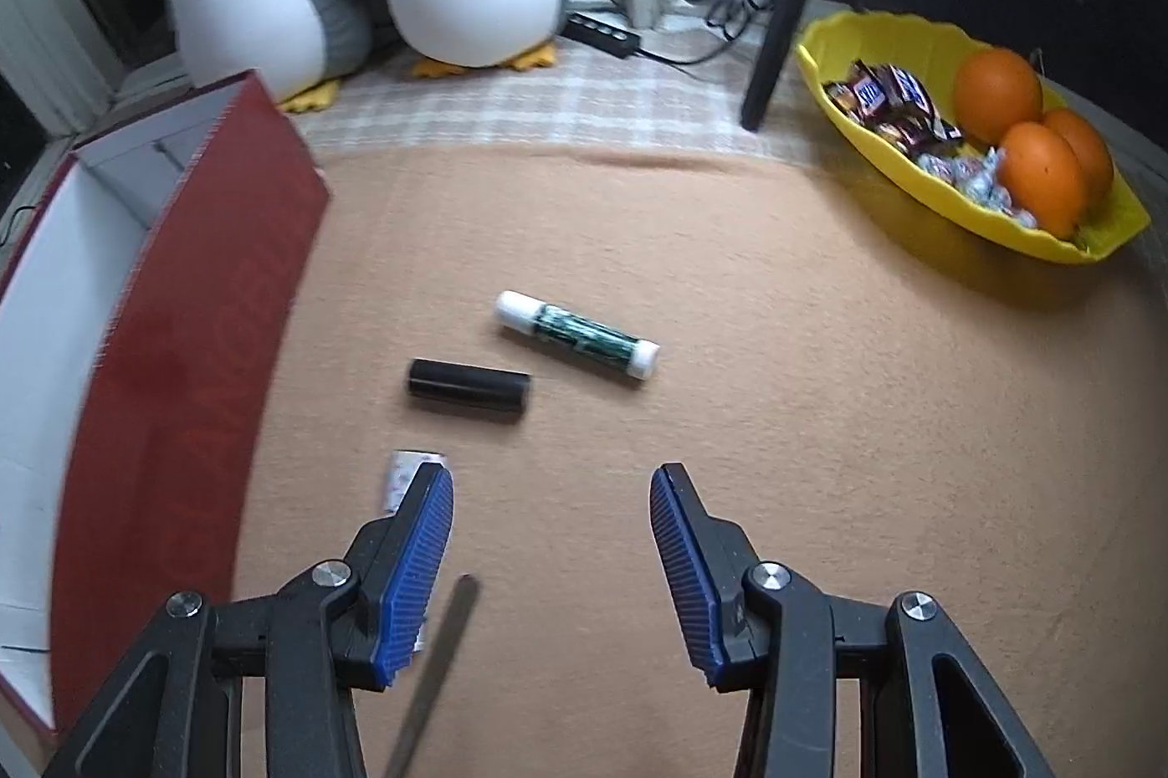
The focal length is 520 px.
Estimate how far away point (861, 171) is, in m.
0.255
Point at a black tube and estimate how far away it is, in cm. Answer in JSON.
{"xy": [467, 385], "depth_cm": 20.9}
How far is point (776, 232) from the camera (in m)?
0.241
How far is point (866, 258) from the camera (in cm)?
22.9
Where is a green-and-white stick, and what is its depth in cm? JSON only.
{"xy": [579, 335], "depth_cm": 21.2}
